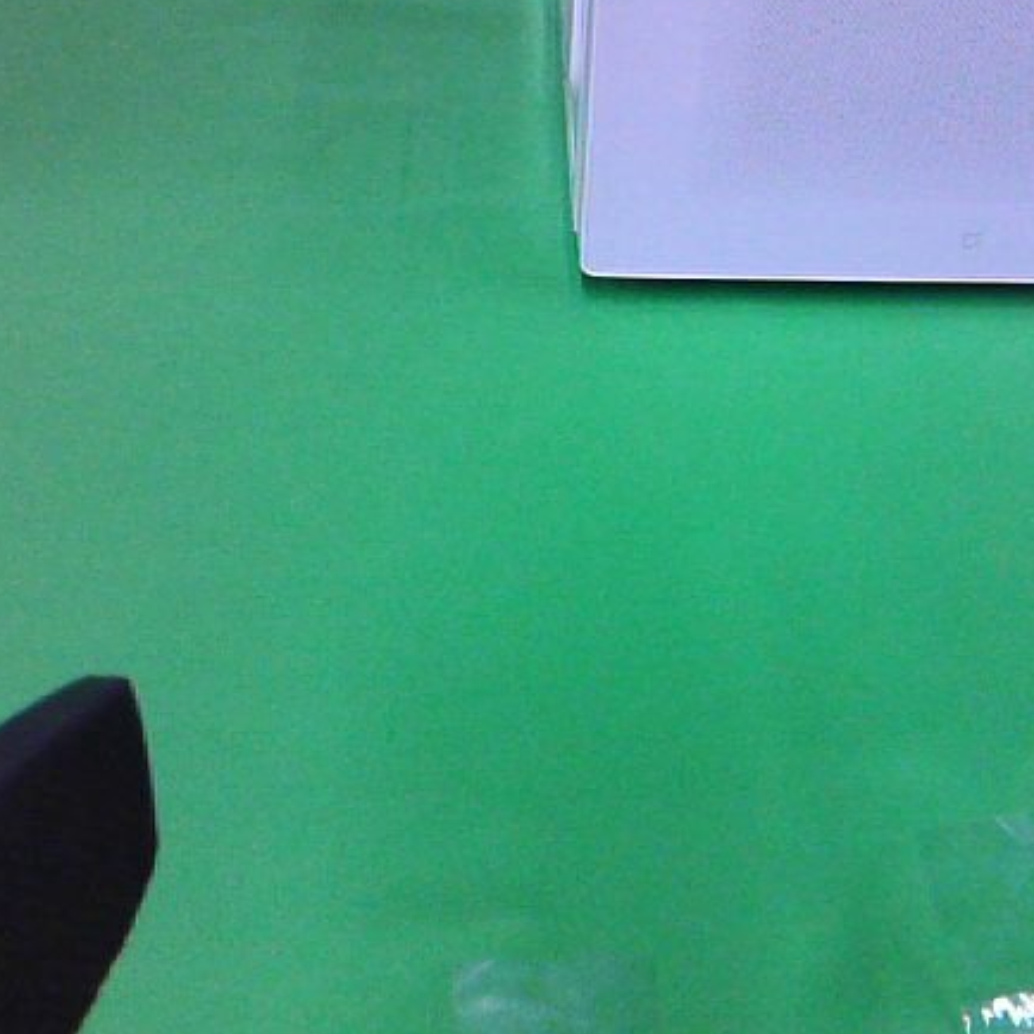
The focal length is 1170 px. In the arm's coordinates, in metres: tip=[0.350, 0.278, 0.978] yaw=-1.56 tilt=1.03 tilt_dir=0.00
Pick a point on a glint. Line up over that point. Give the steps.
Glint: pixel (1016, 1006)
Spot straight below the gripper: below the picture
Offset right in the picture ≈ 0.127 m
Offset up in the picture ≈ 0.039 m
Picture right, in the arm's axes = (cos(yaw), sin(yaw)) = (cos(-1.56), sin(-1.56)) = (0.011, -1.000)
Picture up, in the arm's axes = (-sin(yaw), cos(yaw)) = (1.000, 0.011)
Move = offset right * picture right + offset up * picture up = 0.127 * (0.011, -1.000) + 0.039 * (1.000, 0.011) = (0.040, -0.127) m
Target = tip + move = (0.350, 0.278) + (0.040, -0.127) = (0.390, 0.151) m
Distance to move = sqrt(0.040^2 + (-0.127)^2) = 0.133 m
Already lined up (within 0.02 m)? 0.133 >= 0.02, so no
